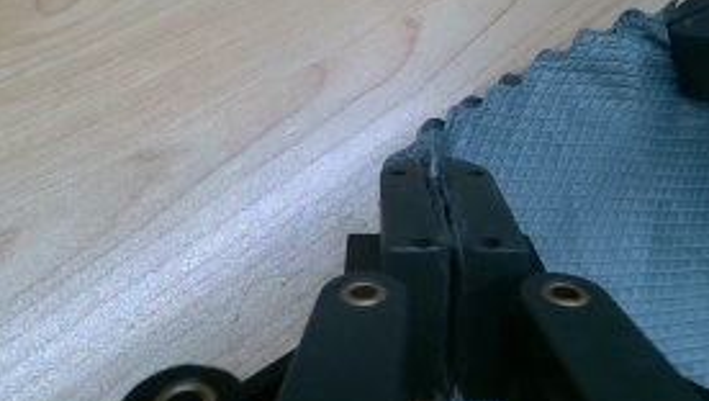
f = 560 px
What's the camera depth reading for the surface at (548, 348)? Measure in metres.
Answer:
0.061 m
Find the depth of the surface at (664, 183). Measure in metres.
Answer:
0.133 m
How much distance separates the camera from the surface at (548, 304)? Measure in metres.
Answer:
0.067 m
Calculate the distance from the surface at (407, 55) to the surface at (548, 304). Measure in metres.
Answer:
0.106 m
